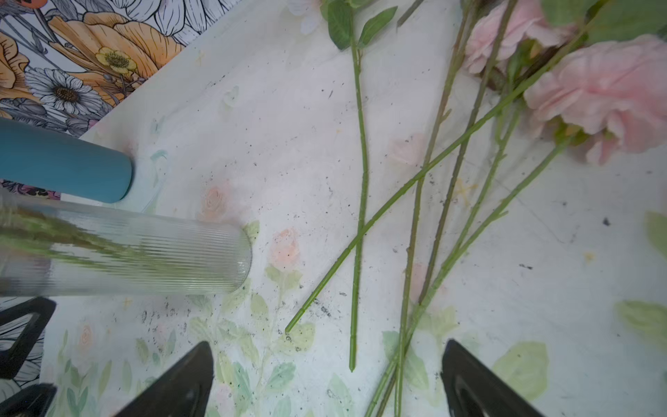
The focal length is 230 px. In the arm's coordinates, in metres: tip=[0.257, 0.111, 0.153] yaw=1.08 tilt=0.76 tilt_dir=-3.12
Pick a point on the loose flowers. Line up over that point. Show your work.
Loose flowers: pixel (364, 181)
Where the gripper would land: (393, 300)
Error right in the picture ≈ -0.025 m
Error up in the picture ≈ 0.115 m
Picture right, in the arm's axes = (cos(yaw), sin(yaw)) = (cos(1.08), sin(1.08)) = (0.471, 0.882)
Picture up, in the arm's axes = (-sin(yaw), cos(yaw)) = (-0.882, 0.471)
Move = error right · picture right + error up · picture up = -0.025 · (0.471, 0.882) + 0.115 · (-0.882, 0.471) = (-0.113, 0.032) m
New position = tip + move = (0.257, 0.111) + (-0.113, 0.032) = (0.144, 0.143) m
Length of the move = √((-0.113)² + 0.032²) = 0.117 m
Lined up already (within 0.02 m)? 0.117 ≥ 0.02, so no
